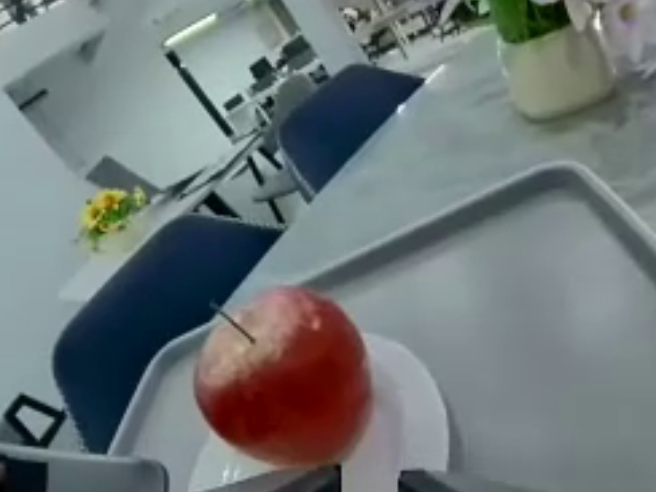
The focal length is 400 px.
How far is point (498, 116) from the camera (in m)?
0.413
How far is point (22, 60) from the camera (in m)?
2.793
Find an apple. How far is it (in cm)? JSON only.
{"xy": [280, 377], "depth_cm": 14.8}
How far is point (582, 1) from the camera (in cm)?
25.1
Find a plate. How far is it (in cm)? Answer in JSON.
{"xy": [404, 436], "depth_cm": 16.5}
